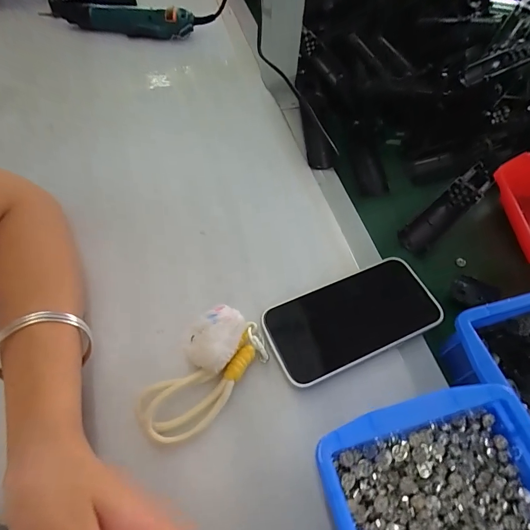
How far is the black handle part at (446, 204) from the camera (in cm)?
39.6
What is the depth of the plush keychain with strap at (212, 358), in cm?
26.8
